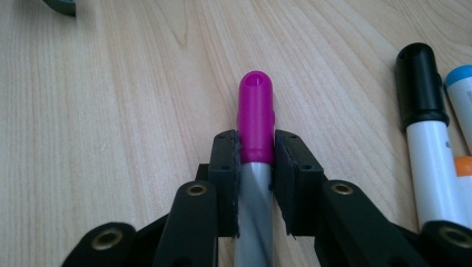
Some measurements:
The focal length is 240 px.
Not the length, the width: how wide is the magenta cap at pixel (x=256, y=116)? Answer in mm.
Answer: Approx. 15 millimeters
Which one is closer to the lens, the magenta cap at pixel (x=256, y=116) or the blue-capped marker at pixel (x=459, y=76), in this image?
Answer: The magenta cap
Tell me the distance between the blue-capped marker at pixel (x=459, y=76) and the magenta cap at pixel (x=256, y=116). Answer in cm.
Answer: Approx. 10.8 centimeters
